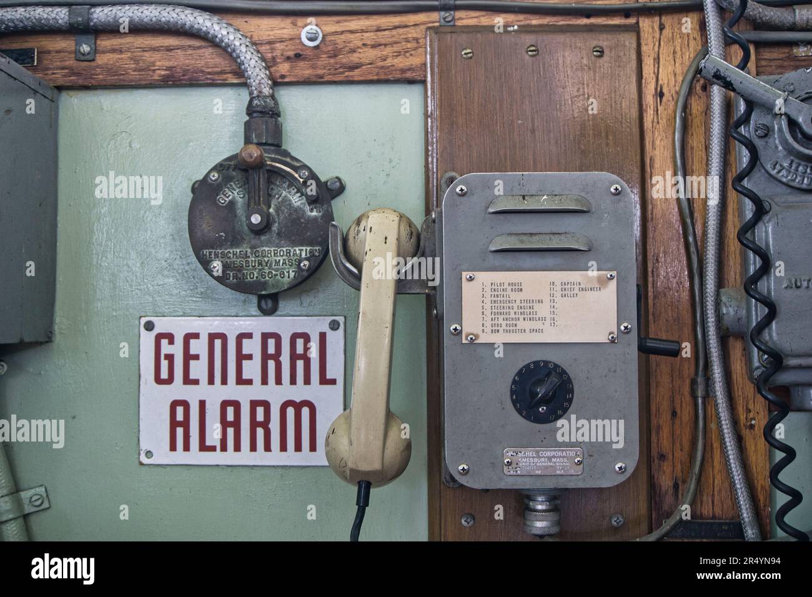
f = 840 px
The camera's distance to the telephone handset near (368, 410) comes out to 67.5cm.
The distance separating the metal nameplate on phone near (538, 305) and the cable clamp near (82, 33) is roughly 51.5cm.
The spot at pixel (591, 504) sits deeper in the scene than the metal nameplate on phone near (538, 305), by 10.2cm.
The distance between the lens and the spot at pixel (185, 497) is 80.0cm.
The distance separating the telephone handset near (368, 410) and the metal telephone box near (539, 333) is roughly 15.1cm.
Comparing how far the rotary selector dial near (541, 391) and the cable clamp near (82, 33) are from the camera, the farther is the cable clamp.
The scene depth at the metal telephone box near (539, 333) is 67.3cm.
The distance from the camera to the spot at pixel (483, 478) is 67.4cm.
